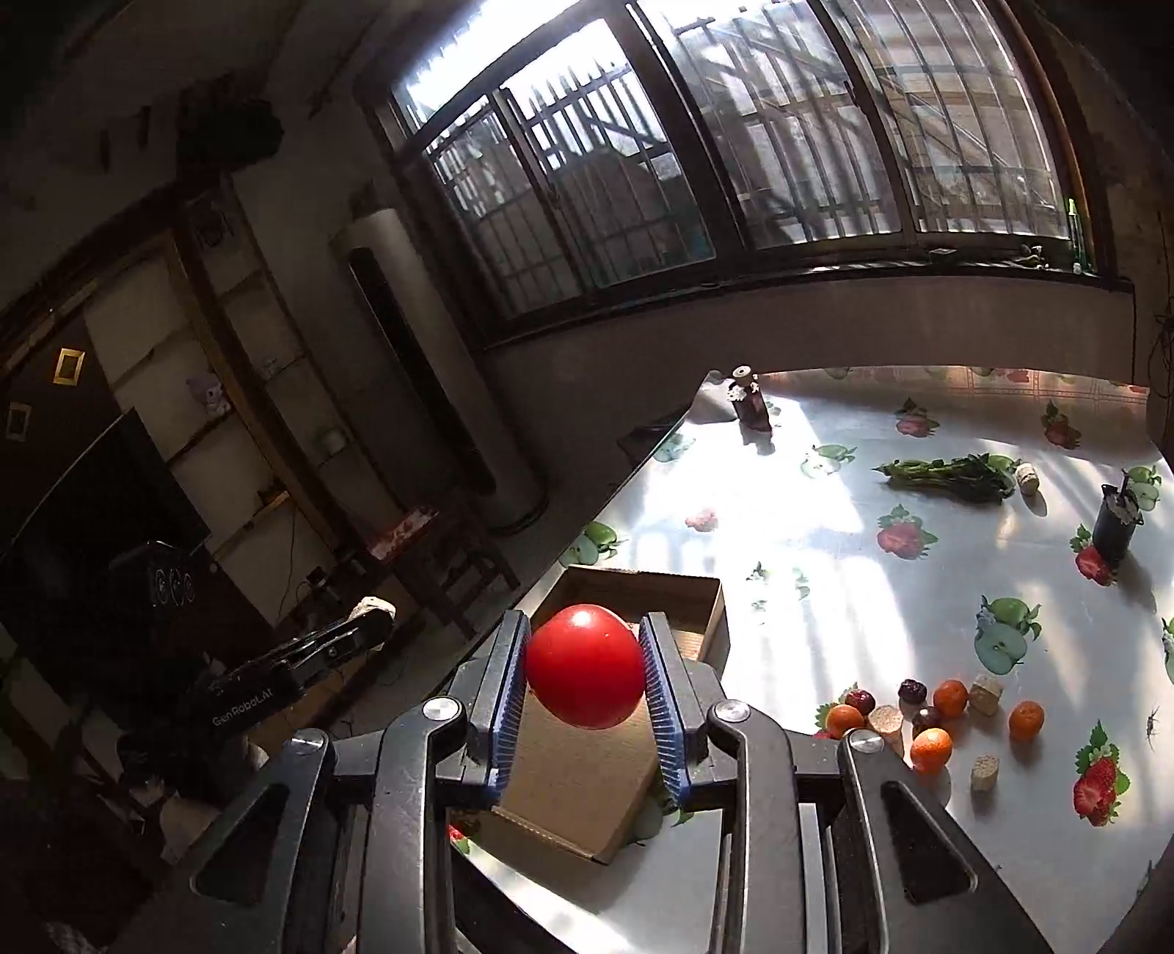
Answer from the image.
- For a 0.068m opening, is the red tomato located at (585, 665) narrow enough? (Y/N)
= Y
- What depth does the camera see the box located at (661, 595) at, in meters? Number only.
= 0.500
